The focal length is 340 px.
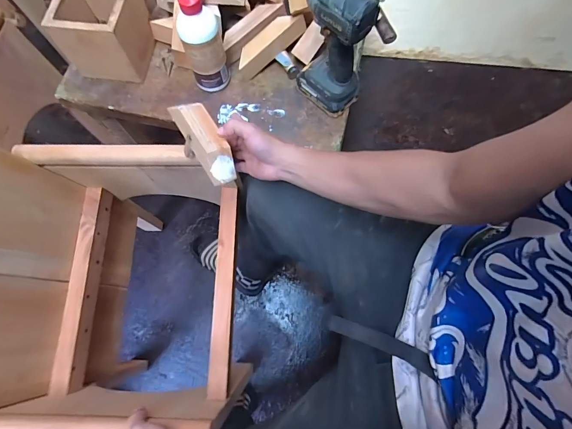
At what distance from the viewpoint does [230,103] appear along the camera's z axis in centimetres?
68.7

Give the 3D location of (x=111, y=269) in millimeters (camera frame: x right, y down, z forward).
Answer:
(-416, 130, 800)

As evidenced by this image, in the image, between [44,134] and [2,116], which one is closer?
[2,116]

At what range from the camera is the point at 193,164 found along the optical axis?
59.4 centimetres

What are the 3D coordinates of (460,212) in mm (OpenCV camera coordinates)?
(204, -3, 400)

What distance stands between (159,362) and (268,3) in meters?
1.020

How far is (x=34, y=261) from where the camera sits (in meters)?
0.585

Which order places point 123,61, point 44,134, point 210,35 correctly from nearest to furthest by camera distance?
point 210,35
point 123,61
point 44,134

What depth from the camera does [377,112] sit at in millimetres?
1250

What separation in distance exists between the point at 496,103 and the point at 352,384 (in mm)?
1257

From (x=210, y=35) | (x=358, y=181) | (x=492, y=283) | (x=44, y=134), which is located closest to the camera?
(x=492, y=283)

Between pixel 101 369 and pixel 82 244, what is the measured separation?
28.8 cm

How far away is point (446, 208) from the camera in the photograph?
41.2cm

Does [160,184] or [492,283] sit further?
[160,184]

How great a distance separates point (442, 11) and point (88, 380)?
1609 mm

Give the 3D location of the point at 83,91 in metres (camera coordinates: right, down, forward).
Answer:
(-0.428, -0.260, 0.703)

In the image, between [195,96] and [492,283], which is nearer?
[492,283]

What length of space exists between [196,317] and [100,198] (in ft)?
1.697

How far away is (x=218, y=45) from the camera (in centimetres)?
59.9

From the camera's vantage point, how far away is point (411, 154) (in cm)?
44.7

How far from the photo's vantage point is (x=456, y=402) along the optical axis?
15.22 inches

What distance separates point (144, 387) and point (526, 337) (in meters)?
1.036

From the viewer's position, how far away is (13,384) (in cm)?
54.1
